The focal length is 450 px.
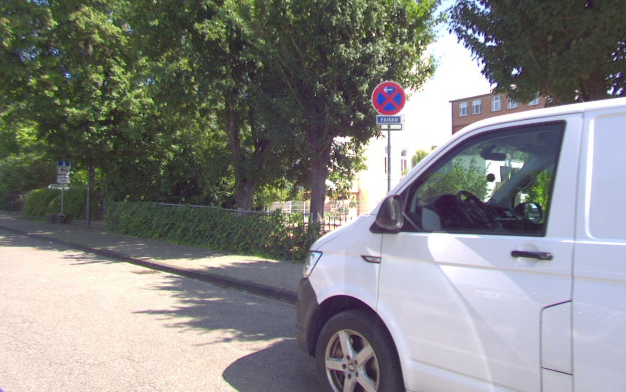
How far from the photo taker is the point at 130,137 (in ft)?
50.2

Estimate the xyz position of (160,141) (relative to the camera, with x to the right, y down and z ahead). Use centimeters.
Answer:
(-552, -193, 1674)

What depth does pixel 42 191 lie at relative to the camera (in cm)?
2693

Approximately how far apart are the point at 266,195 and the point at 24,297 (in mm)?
5740

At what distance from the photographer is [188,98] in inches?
447

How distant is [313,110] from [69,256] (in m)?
9.10

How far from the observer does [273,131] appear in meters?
11.2

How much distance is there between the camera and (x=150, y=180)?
54.5ft

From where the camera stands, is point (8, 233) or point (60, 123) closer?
point (60, 123)

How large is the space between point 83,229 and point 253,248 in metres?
11.7

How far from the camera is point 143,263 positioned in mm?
12109

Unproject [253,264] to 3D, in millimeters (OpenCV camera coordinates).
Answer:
(-1318, 1482, 10310)

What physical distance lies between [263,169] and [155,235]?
3.72 metres

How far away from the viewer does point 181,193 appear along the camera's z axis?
1741 centimetres

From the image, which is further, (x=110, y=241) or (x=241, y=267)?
(x=110, y=241)

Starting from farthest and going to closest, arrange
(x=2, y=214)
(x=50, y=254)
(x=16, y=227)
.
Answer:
(x=2, y=214) > (x=16, y=227) > (x=50, y=254)

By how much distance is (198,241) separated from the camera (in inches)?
474

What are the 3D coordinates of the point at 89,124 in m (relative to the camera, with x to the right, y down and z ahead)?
(-6.84, -2.15, 14.33)

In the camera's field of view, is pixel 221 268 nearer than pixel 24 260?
Yes

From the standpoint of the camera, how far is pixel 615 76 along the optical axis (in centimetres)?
475

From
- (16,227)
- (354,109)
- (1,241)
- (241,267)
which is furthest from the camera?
(16,227)

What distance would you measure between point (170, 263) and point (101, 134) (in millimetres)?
5472

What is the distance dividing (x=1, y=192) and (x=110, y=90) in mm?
13933
